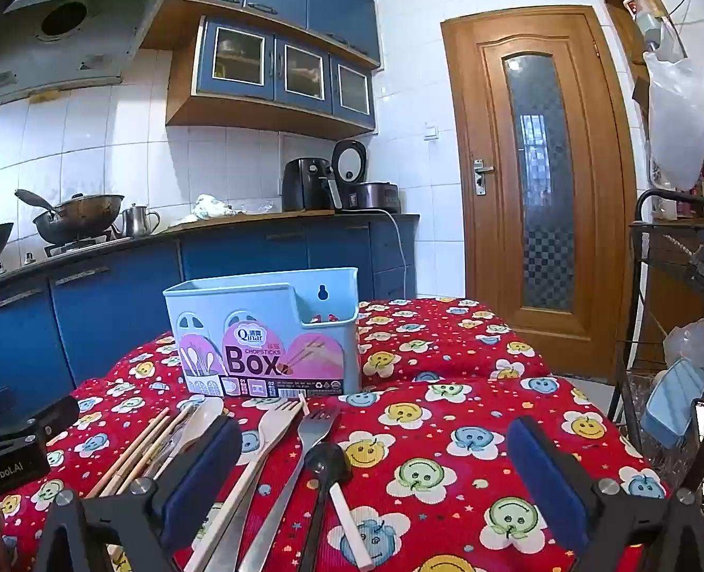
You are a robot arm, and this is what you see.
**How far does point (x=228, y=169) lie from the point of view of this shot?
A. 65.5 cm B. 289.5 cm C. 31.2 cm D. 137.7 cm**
D. 137.7 cm

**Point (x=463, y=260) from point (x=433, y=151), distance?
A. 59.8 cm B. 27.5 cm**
A. 59.8 cm

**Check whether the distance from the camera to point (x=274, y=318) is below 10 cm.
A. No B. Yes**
A. No

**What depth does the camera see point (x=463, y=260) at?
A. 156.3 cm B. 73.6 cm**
A. 156.3 cm

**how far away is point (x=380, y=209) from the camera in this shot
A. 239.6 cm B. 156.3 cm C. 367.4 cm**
B. 156.3 cm

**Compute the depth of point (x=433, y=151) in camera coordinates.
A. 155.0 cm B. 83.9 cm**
A. 155.0 cm

